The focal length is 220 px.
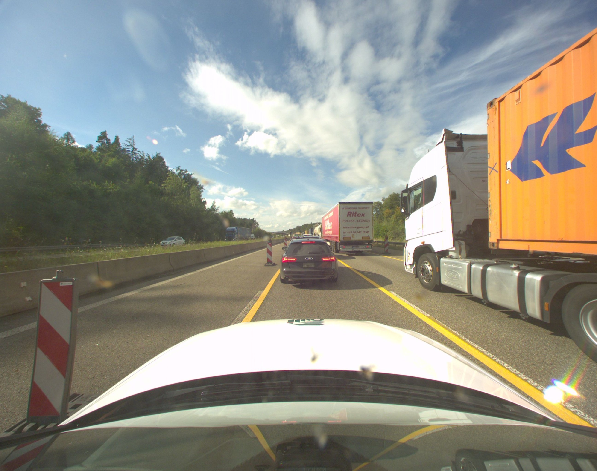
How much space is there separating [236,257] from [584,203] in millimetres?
16375

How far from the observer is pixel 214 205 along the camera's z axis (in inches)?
3056

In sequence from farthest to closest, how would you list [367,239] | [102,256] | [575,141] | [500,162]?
[367,239] > [102,256] > [500,162] > [575,141]

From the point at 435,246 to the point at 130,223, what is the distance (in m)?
44.6

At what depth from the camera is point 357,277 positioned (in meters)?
8.02

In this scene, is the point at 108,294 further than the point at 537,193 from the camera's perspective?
Yes

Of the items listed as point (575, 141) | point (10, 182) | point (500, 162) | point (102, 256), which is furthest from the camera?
point (10, 182)

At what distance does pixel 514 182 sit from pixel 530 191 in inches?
12.7

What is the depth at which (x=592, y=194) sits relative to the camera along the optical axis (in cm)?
262

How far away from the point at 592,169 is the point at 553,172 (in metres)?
0.39

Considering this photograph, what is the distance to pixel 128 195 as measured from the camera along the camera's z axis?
125ft

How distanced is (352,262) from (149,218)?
136 ft

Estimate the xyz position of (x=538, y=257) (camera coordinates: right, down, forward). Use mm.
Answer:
(4987, 487, 4724)

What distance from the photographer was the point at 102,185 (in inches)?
1412

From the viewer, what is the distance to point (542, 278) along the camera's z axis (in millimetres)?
3099

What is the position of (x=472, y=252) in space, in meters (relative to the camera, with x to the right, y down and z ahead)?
(4.08, 0.44, 5.37)

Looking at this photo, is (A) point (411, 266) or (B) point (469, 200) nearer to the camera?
(B) point (469, 200)

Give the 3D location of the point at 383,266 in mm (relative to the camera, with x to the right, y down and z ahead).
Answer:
(3862, 1526, 10656)

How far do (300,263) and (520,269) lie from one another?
15.2 ft

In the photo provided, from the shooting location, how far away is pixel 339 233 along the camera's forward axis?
16404 mm

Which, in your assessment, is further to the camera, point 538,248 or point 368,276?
point 368,276

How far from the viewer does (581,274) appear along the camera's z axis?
2.65 m

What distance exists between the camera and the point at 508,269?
3.70 metres
